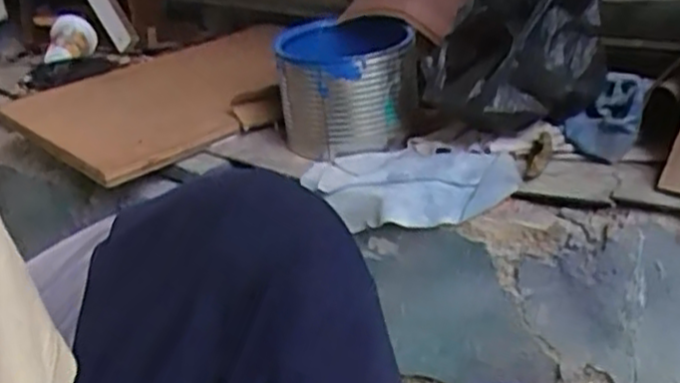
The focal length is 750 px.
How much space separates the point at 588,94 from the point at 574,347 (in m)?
0.24

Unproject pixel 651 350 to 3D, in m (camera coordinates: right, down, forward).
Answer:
(0.279, 0.143, 0.668)

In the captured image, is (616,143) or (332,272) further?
(616,143)

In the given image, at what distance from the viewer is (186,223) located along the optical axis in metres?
0.42

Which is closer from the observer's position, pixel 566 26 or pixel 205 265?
pixel 205 265

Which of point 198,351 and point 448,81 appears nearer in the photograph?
point 198,351

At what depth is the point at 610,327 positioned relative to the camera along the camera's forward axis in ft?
2.22

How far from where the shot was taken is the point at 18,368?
297 mm

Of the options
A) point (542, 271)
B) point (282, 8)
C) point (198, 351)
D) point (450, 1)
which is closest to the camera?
point (198, 351)

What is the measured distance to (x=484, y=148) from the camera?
2.483 feet

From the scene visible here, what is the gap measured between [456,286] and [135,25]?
2.509ft

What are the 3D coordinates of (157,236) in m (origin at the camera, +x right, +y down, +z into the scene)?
(-0.102, 0.025, 0.417)

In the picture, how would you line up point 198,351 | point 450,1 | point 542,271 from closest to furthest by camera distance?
1. point 198,351
2. point 542,271
3. point 450,1

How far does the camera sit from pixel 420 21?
32.27 inches

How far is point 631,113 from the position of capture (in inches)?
26.88

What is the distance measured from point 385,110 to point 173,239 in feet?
1.36

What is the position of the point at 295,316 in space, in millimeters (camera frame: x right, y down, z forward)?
(-24, 68, 406)

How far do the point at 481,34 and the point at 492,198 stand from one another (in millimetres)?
166

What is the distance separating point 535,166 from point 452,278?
13.3 cm

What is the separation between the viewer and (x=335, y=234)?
446 mm

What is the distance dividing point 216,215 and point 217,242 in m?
0.02

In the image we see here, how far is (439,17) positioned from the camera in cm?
80.2

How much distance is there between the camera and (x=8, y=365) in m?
0.29
